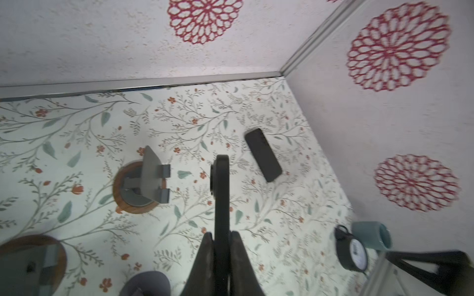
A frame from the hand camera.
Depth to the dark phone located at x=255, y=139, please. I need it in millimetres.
489 millimetres
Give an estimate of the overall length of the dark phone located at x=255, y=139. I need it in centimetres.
14.5 centimetres
